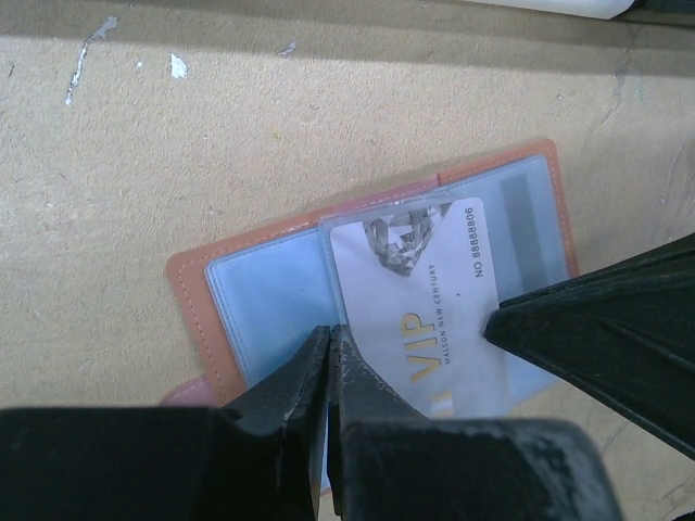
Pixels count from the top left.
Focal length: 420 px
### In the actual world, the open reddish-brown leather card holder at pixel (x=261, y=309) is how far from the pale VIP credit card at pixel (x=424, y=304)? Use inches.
2.4 inches.

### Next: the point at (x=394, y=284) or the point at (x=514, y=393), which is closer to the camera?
The point at (x=394, y=284).

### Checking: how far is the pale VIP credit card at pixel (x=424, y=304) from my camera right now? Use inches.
6.5 inches.

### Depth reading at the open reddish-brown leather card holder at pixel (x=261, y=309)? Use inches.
5.9 inches.

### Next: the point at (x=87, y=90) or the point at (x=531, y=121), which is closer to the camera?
The point at (x=87, y=90).

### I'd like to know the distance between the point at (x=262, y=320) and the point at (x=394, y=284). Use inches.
2.0 inches.

